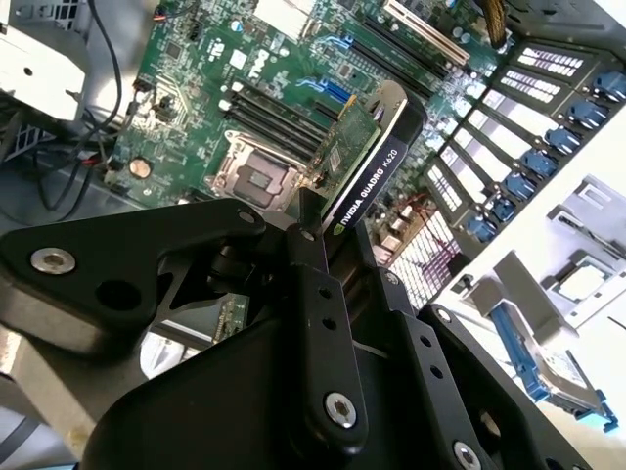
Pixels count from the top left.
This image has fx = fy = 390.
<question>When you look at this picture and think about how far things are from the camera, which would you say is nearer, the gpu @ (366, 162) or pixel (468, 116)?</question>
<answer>gpu @ (366, 162)</answer>
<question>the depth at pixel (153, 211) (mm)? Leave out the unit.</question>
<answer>91</answer>
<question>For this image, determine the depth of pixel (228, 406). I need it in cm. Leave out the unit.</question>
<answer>6.3</answer>
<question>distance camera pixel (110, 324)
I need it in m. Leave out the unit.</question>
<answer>0.062</answer>
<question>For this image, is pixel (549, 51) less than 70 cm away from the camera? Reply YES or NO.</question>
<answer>YES.</answer>
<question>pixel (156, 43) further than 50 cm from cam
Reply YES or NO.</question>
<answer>NO.</answer>
